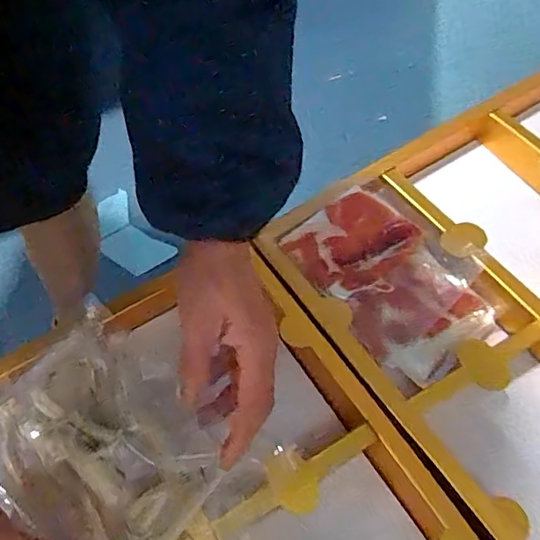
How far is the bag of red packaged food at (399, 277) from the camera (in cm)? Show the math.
Endpoints: (320, 209), (454, 367)
Physical size ~ 18.5 cm
Apparent size = sqrt((454 - 320)**2 + (367 - 209)**2) = 207 px
Focal length ~ 540 px
Distance from the camera = focal length * physical size / apparent size = 540 * 18.5 / 207 = 48.3 cm
